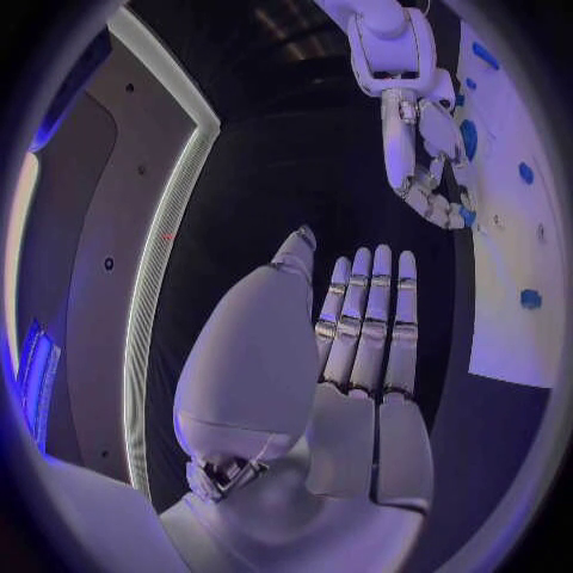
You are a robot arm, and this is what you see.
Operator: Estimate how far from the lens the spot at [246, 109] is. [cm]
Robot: Approximately 117.6 cm
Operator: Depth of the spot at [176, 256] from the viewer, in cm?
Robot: Approximately 102.1 cm
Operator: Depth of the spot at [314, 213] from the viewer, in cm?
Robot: Approximately 72.5 cm
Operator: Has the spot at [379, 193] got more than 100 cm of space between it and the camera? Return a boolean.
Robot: False
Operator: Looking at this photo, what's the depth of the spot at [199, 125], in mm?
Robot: Approximately 1250 mm
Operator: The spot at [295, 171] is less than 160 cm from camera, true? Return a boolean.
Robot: True
